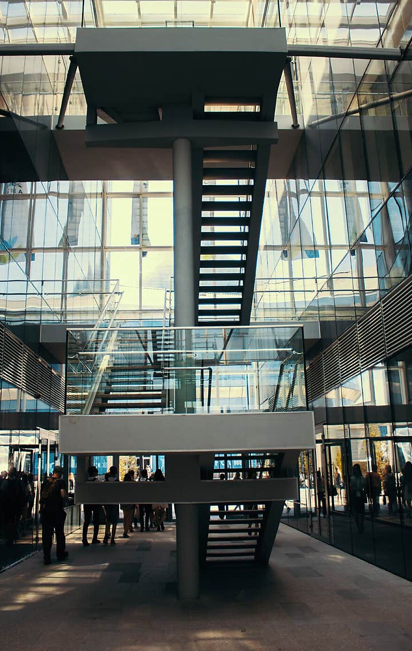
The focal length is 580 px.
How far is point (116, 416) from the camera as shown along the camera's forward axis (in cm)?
776

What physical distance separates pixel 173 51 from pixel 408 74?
3.94 m

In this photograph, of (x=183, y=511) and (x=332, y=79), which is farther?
(x=332, y=79)

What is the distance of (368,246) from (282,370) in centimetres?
377

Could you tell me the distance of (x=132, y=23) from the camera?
462 inches

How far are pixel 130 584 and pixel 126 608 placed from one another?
63.1 inches

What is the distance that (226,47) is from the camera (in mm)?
10156

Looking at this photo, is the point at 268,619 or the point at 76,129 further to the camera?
the point at 76,129

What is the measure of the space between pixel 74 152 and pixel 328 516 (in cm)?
1134

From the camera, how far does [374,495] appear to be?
1081 cm

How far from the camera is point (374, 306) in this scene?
428 inches

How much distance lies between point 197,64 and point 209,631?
9031 millimetres

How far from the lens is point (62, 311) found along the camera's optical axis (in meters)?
16.3

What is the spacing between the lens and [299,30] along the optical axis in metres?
15.6

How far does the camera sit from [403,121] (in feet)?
30.5

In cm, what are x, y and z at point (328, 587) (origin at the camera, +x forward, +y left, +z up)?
(980, -205, -439)

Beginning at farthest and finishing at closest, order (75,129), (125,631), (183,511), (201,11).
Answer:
(75,129) → (201,11) → (183,511) → (125,631)

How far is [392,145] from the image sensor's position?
9838 millimetres

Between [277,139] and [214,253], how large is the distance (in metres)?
3.17

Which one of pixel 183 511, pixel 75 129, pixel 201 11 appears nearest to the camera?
pixel 183 511

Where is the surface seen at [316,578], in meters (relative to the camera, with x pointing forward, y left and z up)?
(10.56, -1.99, -4.56)

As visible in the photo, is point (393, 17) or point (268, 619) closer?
point (268, 619)

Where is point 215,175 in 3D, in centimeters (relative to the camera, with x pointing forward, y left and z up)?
(1266, -20, 328)
